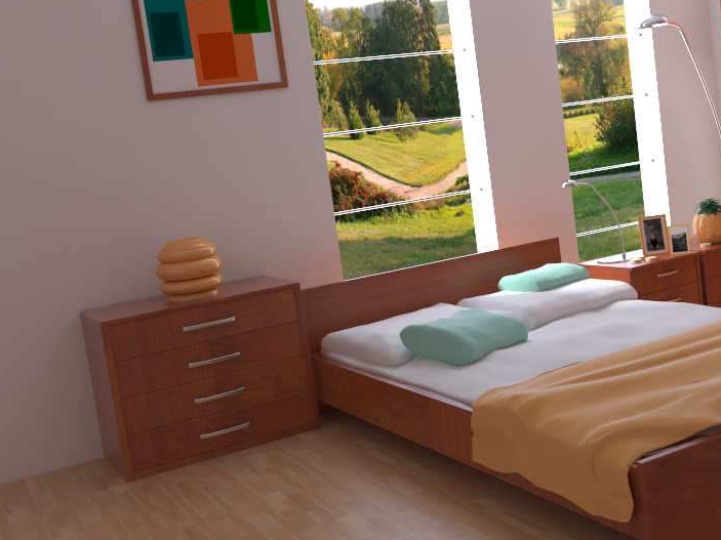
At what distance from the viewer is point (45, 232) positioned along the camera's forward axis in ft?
11.9

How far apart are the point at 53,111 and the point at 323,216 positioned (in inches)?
49.8

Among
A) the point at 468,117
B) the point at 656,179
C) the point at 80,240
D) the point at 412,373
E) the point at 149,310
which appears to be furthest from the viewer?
the point at 656,179

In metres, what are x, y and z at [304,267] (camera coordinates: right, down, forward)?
(-0.26, -0.01, 4.16)

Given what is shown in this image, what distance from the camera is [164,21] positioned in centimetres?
380

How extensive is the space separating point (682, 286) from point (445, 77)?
2.99 metres

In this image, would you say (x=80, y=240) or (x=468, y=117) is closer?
(x=80, y=240)

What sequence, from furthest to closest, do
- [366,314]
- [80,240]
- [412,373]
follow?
[366,314] > [80,240] > [412,373]

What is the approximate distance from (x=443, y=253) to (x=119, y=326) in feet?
12.4

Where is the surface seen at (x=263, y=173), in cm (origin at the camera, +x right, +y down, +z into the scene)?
(-43, -43, 404)

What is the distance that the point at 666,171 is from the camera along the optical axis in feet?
16.9

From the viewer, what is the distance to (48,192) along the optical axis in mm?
3631

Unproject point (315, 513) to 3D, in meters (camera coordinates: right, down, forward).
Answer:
(-0.14, 0.77, 2.89)

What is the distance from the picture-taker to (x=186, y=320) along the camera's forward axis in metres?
3.50

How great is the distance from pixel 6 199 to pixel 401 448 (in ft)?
5.96

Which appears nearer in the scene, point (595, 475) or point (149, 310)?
point (595, 475)

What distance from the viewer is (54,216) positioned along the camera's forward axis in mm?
3646

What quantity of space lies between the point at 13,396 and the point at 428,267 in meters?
1.85

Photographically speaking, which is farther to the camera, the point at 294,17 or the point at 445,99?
the point at 445,99

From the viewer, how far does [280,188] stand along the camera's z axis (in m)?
4.09

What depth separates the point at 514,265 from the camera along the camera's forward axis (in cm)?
439

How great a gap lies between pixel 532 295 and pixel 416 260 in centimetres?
290

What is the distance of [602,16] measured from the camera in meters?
6.88
